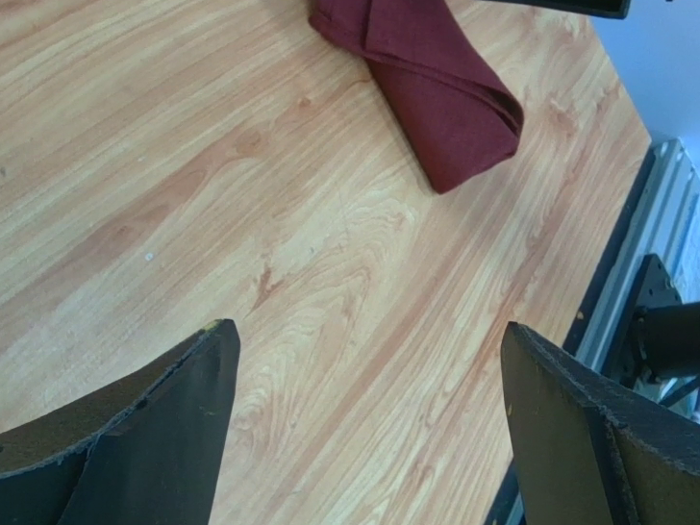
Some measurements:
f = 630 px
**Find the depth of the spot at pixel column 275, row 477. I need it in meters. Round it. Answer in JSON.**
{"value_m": 0.29}

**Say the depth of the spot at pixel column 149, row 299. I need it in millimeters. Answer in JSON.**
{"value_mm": 272}

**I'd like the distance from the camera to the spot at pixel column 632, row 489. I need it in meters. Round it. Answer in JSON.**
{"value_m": 0.07}

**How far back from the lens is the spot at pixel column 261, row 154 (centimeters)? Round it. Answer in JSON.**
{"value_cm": 33}

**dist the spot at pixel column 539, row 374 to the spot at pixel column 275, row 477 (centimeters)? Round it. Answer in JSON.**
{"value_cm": 21}

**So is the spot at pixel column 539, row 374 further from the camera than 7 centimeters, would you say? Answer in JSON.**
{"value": true}

